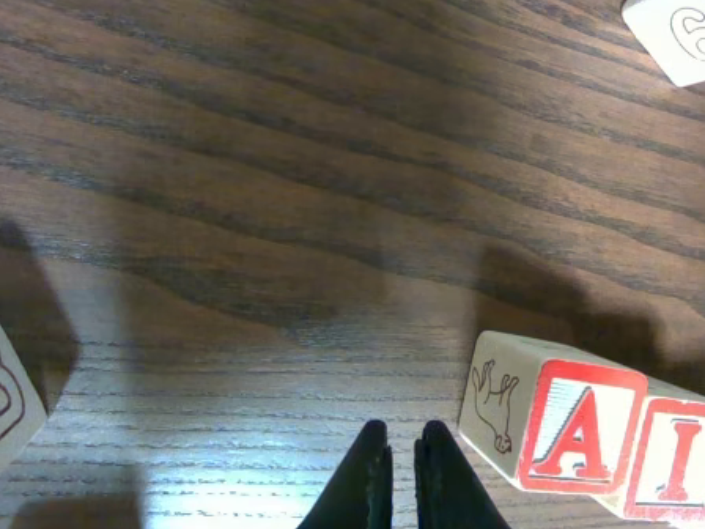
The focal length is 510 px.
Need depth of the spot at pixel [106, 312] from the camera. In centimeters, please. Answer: Roughly 11.2 cm from the viewpoint.
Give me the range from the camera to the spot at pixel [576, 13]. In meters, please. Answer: 0.131 m.
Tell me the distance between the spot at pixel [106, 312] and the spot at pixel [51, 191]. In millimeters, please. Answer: 27 mm
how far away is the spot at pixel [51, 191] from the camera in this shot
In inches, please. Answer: About 4.3 in.
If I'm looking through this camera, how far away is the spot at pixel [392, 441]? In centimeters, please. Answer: Close to 12.9 cm.
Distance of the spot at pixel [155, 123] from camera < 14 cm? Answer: Yep.
